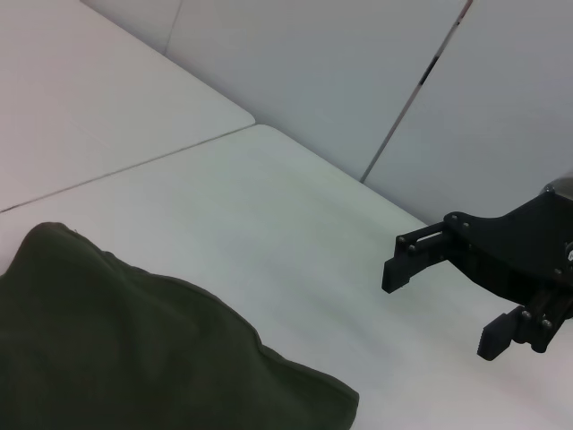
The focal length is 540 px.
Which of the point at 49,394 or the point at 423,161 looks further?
the point at 423,161

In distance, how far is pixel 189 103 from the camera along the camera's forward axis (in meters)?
0.781

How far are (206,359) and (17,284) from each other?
0.141m

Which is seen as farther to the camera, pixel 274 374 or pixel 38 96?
pixel 38 96

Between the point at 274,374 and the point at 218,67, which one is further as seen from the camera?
the point at 218,67

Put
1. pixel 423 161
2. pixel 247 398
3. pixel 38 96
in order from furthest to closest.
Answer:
pixel 423 161, pixel 38 96, pixel 247 398

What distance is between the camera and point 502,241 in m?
0.322

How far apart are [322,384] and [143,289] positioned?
15.2cm

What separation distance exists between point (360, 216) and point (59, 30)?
1.640 feet

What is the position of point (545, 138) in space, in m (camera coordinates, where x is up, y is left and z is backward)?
(0.101, -0.334, -0.694)

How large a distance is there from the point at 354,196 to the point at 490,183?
0.182 metres

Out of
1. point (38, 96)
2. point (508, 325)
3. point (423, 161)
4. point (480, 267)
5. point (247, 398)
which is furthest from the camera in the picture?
point (423, 161)

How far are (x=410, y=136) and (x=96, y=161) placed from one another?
43.0cm

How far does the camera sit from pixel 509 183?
732mm

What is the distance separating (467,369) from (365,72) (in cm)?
42.5

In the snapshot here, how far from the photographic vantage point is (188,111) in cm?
75.6

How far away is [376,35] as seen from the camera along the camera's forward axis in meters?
0.743

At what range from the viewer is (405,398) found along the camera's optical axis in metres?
0.467

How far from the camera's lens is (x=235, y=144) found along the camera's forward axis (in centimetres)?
73.4

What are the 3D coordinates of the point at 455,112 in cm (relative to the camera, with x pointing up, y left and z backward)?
(14.2, -23.3, -73.2)

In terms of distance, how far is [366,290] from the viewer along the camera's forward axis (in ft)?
1.903

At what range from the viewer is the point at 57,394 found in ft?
1.084

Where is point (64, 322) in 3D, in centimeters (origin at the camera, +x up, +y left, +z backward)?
(-7.1, 14.7, -37.3)
